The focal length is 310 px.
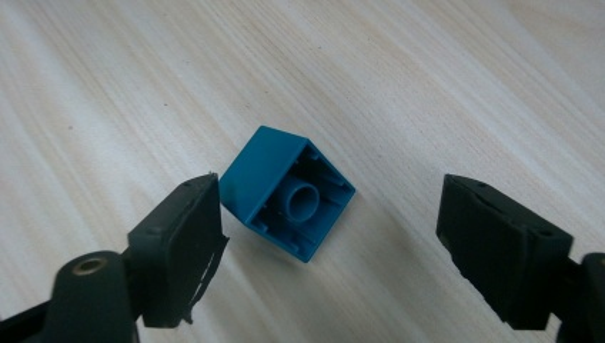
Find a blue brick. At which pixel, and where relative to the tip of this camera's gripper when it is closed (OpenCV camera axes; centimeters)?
(274, 177), offset (-1.7, -0.5, -1.9)

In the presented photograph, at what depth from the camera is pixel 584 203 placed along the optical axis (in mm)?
118

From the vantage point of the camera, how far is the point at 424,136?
0.412 feet

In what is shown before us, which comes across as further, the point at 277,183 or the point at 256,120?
the point at 256,120

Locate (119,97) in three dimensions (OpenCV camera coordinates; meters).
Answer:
(-0.079, -0.032, 0.134)

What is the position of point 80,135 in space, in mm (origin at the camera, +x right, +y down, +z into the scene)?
(-94, -15, 130)

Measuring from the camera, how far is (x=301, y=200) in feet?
0.350

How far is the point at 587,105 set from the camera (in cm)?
12.7

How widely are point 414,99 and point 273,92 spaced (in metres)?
0.059

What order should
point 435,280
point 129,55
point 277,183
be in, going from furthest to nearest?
1. point 129,55
2. point 435,280
3. point 277,183

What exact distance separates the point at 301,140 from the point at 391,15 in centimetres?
8.5

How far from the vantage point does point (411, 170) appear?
12.3cm

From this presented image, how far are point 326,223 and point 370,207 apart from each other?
2.0cm

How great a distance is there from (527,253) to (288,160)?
0.202ft

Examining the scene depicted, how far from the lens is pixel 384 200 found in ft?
0.394

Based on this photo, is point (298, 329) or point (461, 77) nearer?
point (298, 329)

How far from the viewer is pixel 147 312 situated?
0.062 metres

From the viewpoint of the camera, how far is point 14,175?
12.7 centimetres

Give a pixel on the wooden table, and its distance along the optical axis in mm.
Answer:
(441,86), 131 mm
